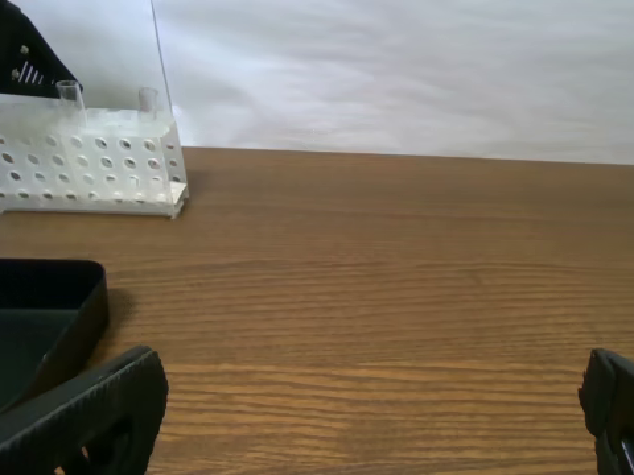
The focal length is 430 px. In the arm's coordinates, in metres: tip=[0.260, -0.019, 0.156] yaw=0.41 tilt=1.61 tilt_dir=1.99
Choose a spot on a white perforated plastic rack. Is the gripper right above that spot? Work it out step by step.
White perforated plastic rack: pixel (66, 157)
Going straight down, the gripper lands: below the image
Error right in the image ≈ -0.306 m
Error up in the image ≈ 0.297 m
Image right, in the arm's axes = (cos(yaw), sin(yaw)) = (cos(0.41), sin(0.41)) = (0.917, 0.399)
Image up, in the arm's axes = (-sin(yaw), cos(yaw)) = (-0.399, 0.917)
Move = error right × image right + error up × image up = -0.306 × (0.917, 0.399) + 0.297 × (-0.399, 0.917) = (-0.399, 0.150) m
New position = tip + move = (0.260, -0.019) + (-0.399, 0.150) = (-0.139, 0.131) m
Length of the move = √((-0.399)² + 0.150²) = 0.426 m
Lined up (within 0.02 m)? 0.426 ≥ 0.02, so no
